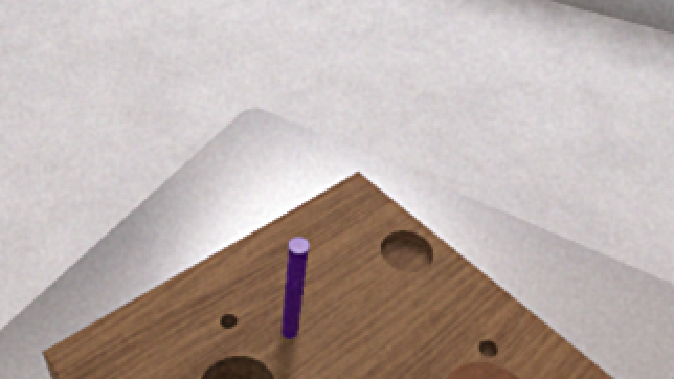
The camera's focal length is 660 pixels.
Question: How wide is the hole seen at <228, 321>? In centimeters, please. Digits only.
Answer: 0.8

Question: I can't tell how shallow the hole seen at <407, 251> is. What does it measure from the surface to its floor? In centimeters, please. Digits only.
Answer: 0.9

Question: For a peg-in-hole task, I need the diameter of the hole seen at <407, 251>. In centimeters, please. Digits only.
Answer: 3.0

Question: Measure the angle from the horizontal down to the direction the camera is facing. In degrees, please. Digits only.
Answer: 45

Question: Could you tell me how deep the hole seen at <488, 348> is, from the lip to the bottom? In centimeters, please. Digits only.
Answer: 0.6

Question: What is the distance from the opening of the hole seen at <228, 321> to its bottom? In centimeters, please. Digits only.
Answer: 0.8

